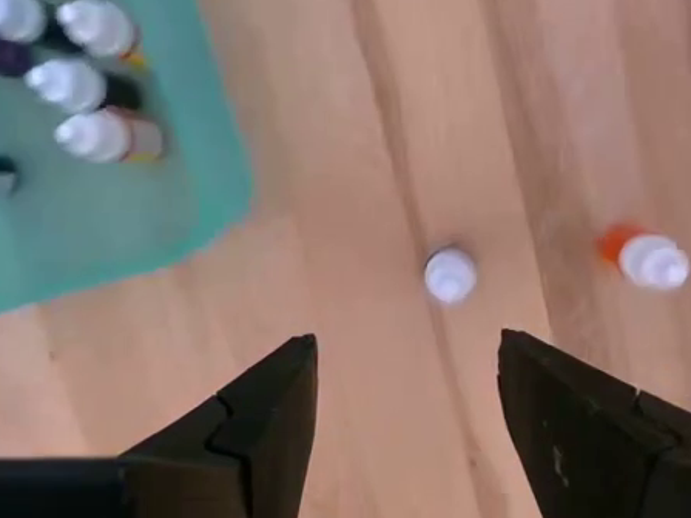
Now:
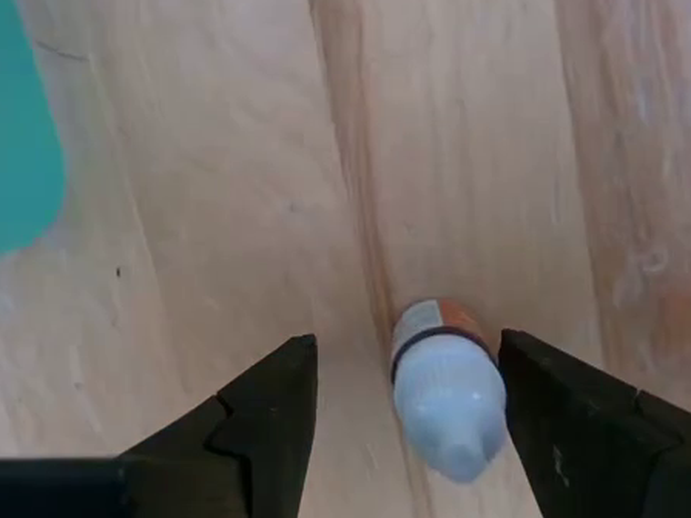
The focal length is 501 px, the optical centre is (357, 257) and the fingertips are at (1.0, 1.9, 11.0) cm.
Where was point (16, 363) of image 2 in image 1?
[227, 304]
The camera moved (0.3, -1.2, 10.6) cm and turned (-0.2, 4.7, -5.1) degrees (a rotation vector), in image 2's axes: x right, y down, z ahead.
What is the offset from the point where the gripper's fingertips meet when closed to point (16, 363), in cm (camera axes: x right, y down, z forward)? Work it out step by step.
In image 1: (227, 304)
Lens distortion: small
With the camera's turn undone = (227, 304) rotated by (0.2, -4.7, 5.1) degrees = (178, 290)
Shift in x = 178 - 16 = 162 px
Pixels from centre = 178 - 357 = -179 px
Depth = (focal length * move right - pixels from centre * move ahead) / shift = (501 * 0.3 - (-179) * 10.6) / 162 = (150.3 - (-1897.4)) / 162 = 2047.7 / 162 = 12.6 cm
Right of the camera: about -8.7 cm
Down from the camera: about 2.7 cm
From the fingertips = (right, down, depth) - fingertips = (-8.7, 2.7, 12.6) - (1.0, 1.9, 11.0) = (-9.7, 0.8, 1.6) cm
Between the fingers? no
